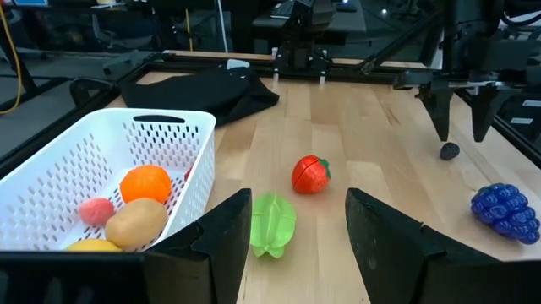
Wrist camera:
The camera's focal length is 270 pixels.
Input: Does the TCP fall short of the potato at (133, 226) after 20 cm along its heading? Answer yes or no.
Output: no
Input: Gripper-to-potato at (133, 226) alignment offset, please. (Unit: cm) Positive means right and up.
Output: (-13.4, -8.7)
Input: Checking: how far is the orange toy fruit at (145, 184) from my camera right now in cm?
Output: 28.8
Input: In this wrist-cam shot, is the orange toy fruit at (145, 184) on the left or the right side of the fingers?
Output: left
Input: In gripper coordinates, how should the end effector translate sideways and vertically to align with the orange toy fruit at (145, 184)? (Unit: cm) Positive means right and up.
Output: (-14.5, -7.3)
